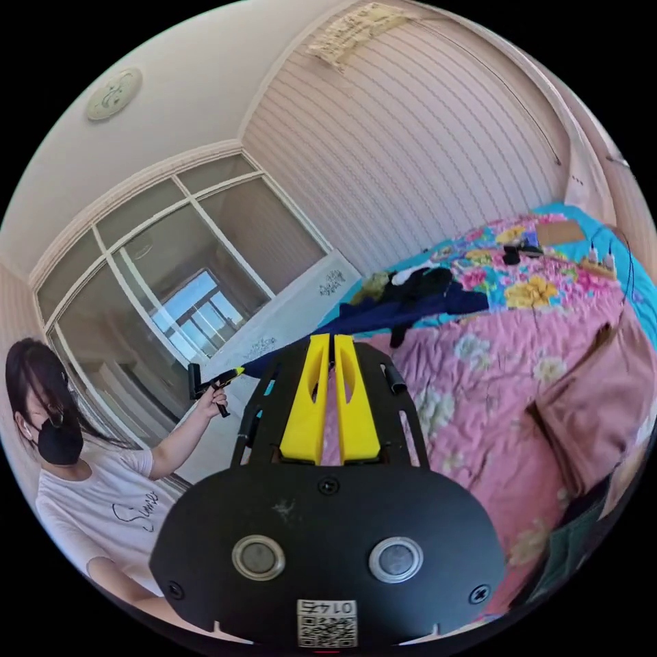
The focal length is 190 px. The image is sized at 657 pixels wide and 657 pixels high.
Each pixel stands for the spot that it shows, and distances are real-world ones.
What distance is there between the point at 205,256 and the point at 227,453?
1.67 m

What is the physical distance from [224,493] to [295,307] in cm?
164.0

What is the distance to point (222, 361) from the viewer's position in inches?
49.97

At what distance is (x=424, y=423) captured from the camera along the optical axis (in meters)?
0.44

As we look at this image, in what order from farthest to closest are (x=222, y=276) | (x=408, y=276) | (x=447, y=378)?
(x=222, y=276), (x=408, y=276), (x=447, y=378)

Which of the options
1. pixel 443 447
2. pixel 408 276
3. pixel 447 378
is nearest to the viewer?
pixel 443 447

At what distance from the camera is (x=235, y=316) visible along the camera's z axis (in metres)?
1.51

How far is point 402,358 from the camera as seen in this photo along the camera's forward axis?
0.69m

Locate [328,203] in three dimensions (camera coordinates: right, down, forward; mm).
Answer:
(10, -1311, 1642)

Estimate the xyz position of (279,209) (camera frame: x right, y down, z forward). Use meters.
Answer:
(-0.538, -1.400, 1.825)

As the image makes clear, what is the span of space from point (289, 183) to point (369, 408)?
235.3cm

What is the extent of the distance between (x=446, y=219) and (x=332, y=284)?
1.20 metres

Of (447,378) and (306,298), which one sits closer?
(447,378)

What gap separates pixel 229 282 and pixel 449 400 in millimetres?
1707

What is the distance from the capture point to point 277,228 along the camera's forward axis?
1.81m

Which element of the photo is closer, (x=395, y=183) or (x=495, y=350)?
(x=495, y=350)

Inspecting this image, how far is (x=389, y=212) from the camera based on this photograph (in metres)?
1.41

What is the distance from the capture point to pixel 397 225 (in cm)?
146.4

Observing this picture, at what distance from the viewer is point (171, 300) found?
1210mm

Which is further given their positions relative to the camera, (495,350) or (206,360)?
(206,360)

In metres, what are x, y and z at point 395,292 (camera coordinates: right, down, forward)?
(0.419, -0.266, 1.118)

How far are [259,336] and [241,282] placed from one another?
52.7 cm

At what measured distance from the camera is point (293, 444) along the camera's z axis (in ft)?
0.20
